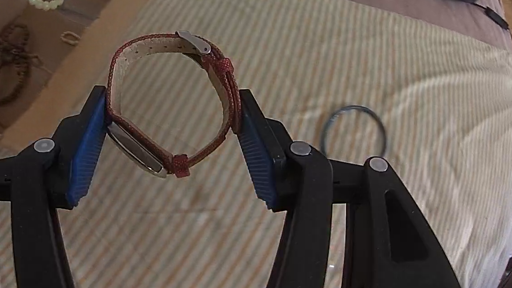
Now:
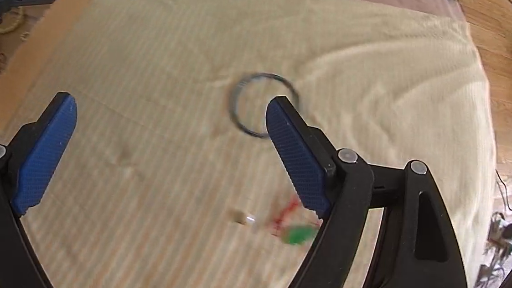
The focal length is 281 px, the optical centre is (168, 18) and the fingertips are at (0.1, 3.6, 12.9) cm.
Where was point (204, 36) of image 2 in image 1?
[289, 55]
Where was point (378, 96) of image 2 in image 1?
[450, 133]
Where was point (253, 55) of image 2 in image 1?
[342, 82]
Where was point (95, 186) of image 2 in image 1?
[160, 234]
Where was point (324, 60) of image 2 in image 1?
[408, 92]
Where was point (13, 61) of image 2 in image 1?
[59, 71]
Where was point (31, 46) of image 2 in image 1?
[79, 52]
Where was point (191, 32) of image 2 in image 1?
[274, 49]
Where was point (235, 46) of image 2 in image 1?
[323, 70]
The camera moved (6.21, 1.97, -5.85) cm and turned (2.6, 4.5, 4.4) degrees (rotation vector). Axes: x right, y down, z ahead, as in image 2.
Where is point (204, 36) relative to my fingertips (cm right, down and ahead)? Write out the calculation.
Match in image 1: (289, 55)
Lens distortion: too large to triangulate
Depth ≈ 32.9 cm
Right of the camera = (x − centre x) × depth ÷ focal length = (204 − 168) × 32.9 ÷ 281 = 4.2 cm
Down from the camera = (y − centre y) × depth ÷ focal length = (36 − 18) × 32.9 ÷ 281 = 2.1 cm
Offset = (right, down, depth) − fingertips = (4.2, 2.1, 32.9) − (0.1, 3.6, 12.9) = (4.1, -1.5, 20.0) cm
Would closing now pinch that exact spot? no
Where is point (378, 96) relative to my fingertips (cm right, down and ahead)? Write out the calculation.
Match in image 1: (450, 133)
Lens distortion: too large to triangulate
Depth ≈ 23.5 cm
Right of the camera ≈ 22.9 cm
Down from the camera ≈ 8.4 cm
Offset = (right, down, depth) − fingertips = (22.9, 8.4, 23.5) − (0.1, 3.6, 12.9) = (22.8, 4.8, 10.6) cm
Would closing now pinch that exact spot? no
